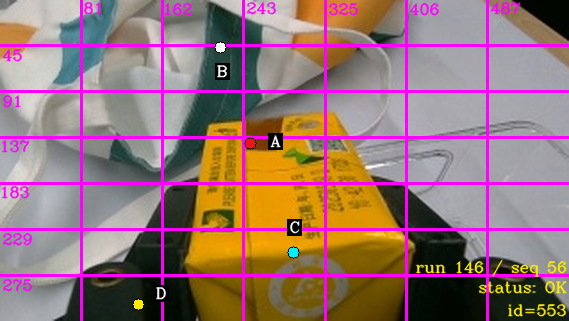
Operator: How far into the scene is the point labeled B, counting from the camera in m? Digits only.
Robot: 0.248
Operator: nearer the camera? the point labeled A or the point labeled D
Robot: point labeled D
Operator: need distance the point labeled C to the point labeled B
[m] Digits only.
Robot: 0.209
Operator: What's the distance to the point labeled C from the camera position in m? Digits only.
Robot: 0.063
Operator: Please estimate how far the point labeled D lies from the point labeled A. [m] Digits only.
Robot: 0.047
